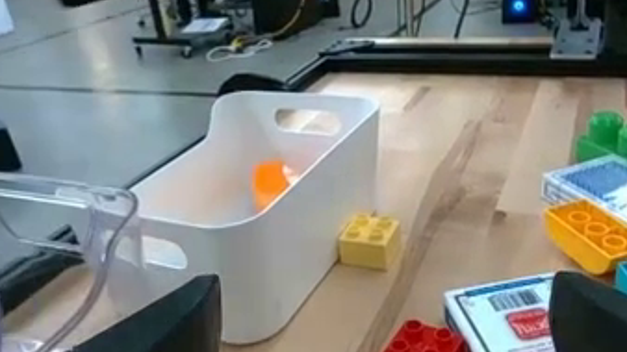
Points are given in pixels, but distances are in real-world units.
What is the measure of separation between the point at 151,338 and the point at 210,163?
0.398m

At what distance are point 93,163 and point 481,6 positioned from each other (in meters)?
2.692

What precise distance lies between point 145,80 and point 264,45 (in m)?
0.815

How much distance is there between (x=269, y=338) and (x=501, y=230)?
0.584 feet

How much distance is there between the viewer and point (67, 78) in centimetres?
411.2

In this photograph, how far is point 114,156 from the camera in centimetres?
284.0

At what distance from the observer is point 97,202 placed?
11.38 inches

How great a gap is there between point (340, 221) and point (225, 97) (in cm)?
15.2

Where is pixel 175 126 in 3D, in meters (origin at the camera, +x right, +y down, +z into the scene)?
(-0.699, -0.248, 3.095)

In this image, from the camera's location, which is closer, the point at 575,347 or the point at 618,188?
the point at 575,347

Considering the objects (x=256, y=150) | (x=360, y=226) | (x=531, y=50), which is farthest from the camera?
(x=531, y=50)

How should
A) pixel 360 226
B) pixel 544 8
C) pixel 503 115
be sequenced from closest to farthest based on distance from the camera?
1. pixel 360 226
2. pixel 503 115
3. pixel 544 8

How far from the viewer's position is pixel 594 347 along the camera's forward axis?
0.088m

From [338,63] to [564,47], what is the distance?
27.8 cm

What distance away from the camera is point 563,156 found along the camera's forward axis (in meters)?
0.498

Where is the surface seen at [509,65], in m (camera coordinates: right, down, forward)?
(0.231, -0.130, 0.703)

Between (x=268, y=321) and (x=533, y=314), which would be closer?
(x=533, y=314)

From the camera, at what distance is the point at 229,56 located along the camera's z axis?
409.3 cm

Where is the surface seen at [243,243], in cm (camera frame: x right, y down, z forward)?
(-3.5, 3.4, 30.2)

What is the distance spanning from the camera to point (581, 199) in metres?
0.385

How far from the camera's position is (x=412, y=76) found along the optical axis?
74.2 cm

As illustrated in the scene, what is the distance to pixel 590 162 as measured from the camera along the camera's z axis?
17.20 inches

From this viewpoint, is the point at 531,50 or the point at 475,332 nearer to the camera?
the point at 475,332
